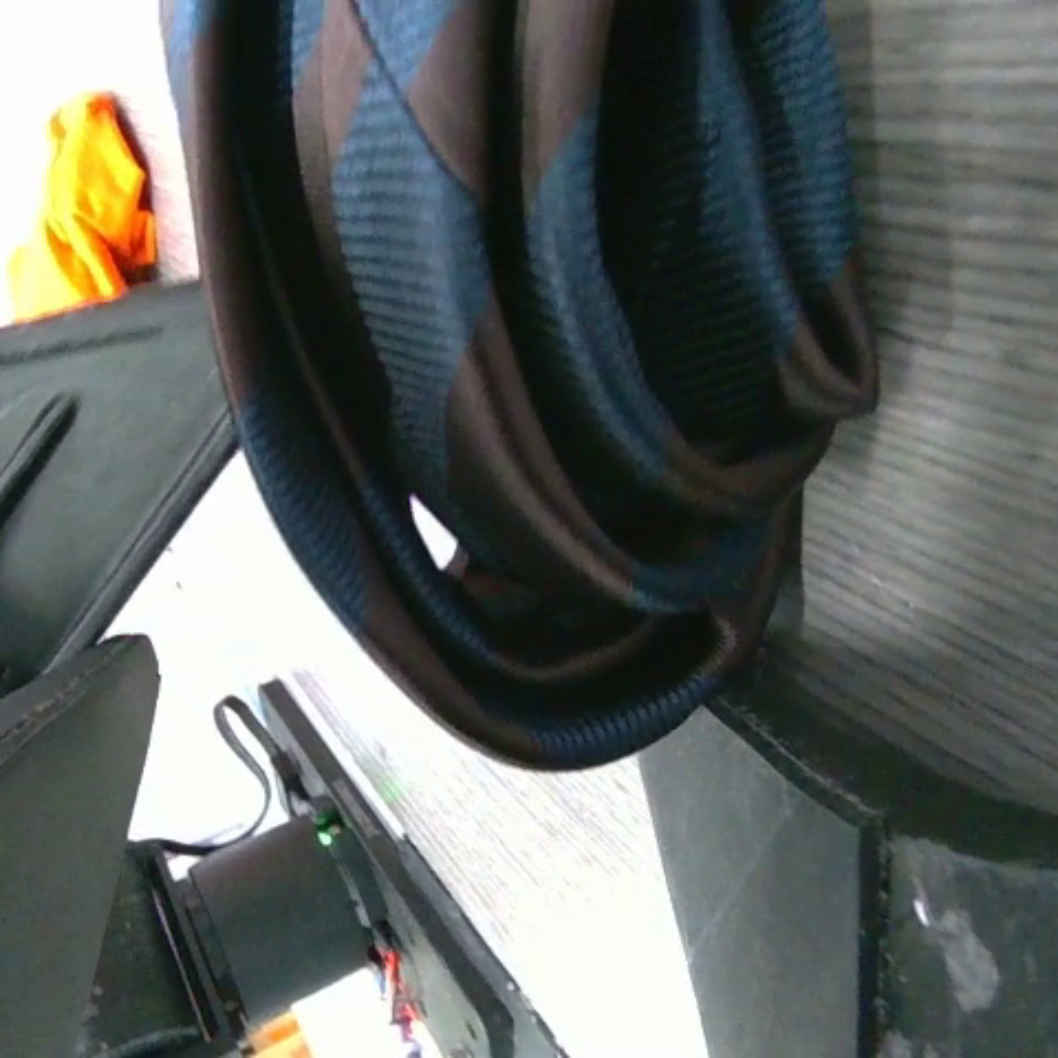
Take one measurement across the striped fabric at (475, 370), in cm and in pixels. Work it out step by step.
True size ≈ 6.1 cm
Opposite edges: (232, 401), (867, 321)
Size in the image = √((867 − 232)² + (401 − 321)²) = 640 px
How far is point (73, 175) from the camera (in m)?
0.343
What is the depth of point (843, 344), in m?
0.092
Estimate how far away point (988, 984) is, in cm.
6.1
